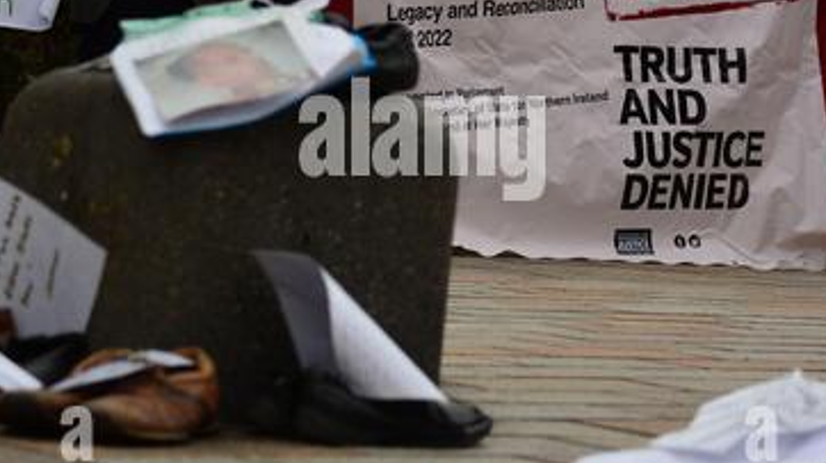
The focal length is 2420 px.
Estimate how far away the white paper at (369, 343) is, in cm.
463.3
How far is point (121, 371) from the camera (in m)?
4.551
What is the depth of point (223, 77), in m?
4.820
